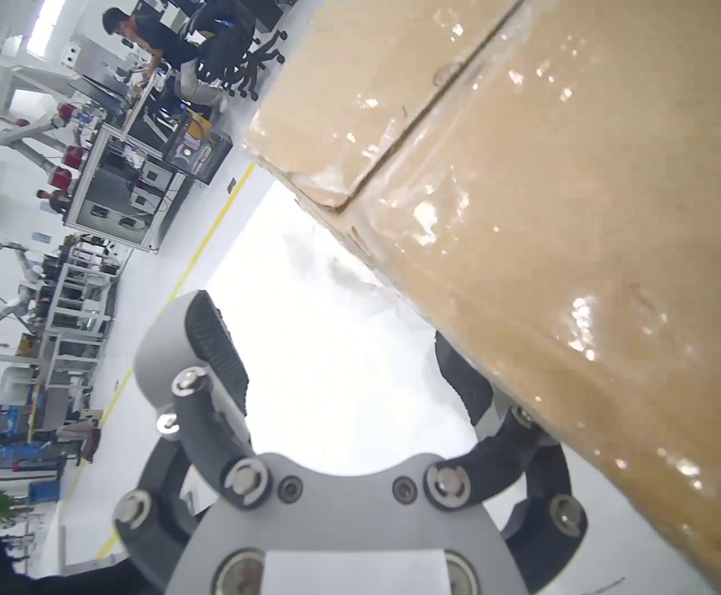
Guess how far point x=182, y=138 is from the lens. ~228.1 cm
depth from camera for point x=71, y=259 ~377.8 cm
Estimate how far point x=353, y=324 lies from point x=71, y=259 in the physical scene. ~550.3 cm
How far is point x=230, y=459 from where the picture was taken? ~6.5 cm
